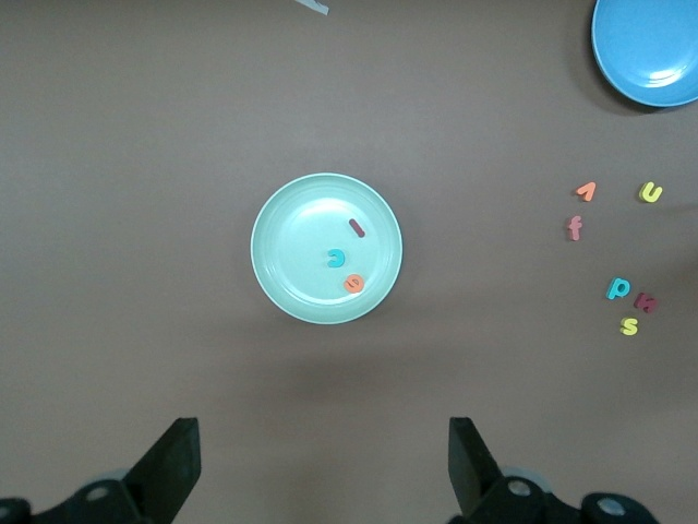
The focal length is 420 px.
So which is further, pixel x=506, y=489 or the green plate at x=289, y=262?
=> The green plate at x=289, y=262, by depth.
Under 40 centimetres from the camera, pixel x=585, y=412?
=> no
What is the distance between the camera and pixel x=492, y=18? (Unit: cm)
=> Pixel x=492, y=18 sits about 54.3 centimetres away.
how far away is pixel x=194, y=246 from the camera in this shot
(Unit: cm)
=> Maybe 57.3 centimetres.
